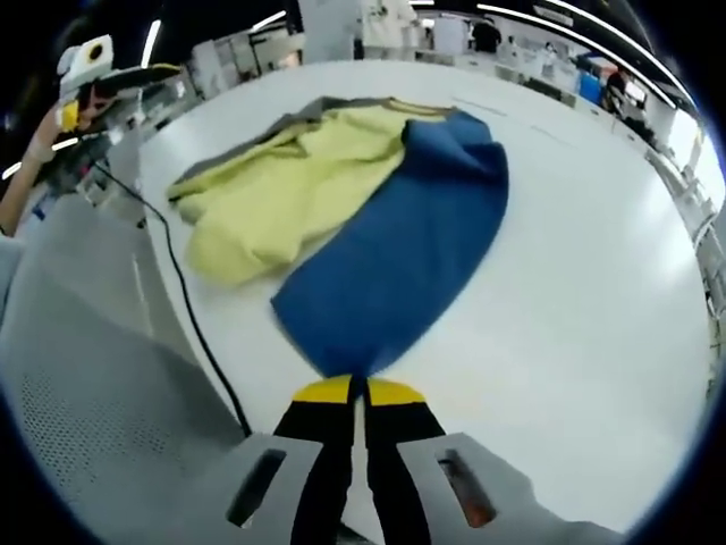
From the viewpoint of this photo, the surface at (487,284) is 14.3 centimetres away.
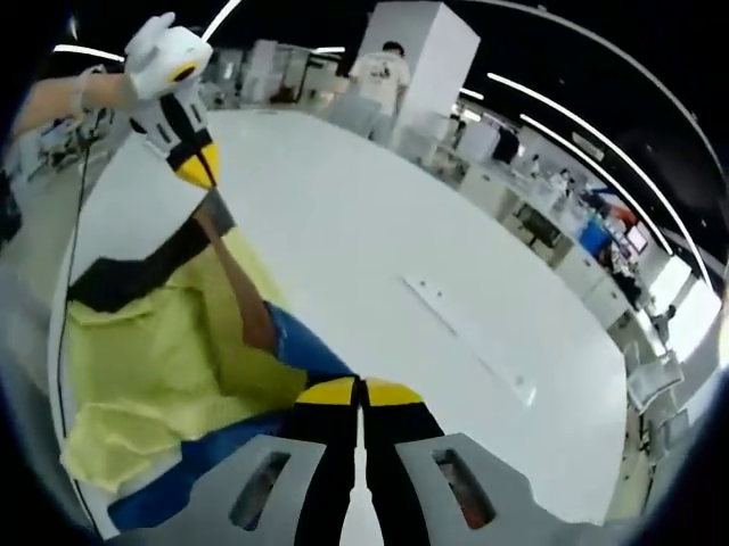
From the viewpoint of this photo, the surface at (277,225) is 39.6 centimetres away.
